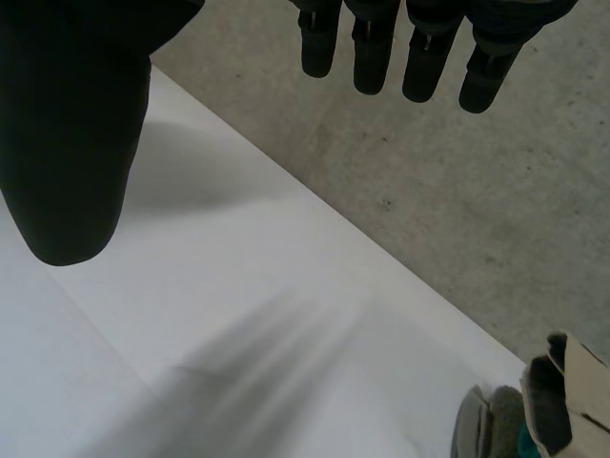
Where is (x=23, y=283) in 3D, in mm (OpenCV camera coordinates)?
(-200, 42, 268)

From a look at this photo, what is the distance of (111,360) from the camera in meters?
0.26

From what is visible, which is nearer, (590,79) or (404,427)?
(404,427)

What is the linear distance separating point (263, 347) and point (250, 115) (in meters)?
0.59

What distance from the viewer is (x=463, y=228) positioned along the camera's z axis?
660 millimetres

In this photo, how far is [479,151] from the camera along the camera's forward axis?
62.7 centimetres

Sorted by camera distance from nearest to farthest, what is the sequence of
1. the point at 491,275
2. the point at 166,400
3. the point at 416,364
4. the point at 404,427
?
the point at 166,400 < the point at 404,427 < the point at 416,364 < the point at 491,275

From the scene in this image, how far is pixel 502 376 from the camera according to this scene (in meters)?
0.56

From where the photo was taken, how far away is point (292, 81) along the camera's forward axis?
2.476 feet

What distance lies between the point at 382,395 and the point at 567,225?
0.44 meters

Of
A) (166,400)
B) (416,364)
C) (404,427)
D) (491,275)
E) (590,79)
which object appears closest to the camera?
(166,400)

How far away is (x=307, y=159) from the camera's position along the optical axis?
0.77 meters

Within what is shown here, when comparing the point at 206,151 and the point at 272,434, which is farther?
the point at 206,151

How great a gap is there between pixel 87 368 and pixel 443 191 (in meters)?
0.59

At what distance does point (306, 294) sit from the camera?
0.45 meters

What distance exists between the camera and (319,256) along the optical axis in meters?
0.55

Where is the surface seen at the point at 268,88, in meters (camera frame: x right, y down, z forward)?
(-0.069, -0.286, 0.781)

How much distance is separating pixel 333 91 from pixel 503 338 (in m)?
0.55

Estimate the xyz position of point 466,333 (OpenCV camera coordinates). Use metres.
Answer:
(0.272, 0.178, 0.617)

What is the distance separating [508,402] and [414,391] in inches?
4.51

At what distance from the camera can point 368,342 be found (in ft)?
1.45

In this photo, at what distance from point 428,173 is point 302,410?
0.49m

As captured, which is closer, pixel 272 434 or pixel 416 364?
pixel 272 434
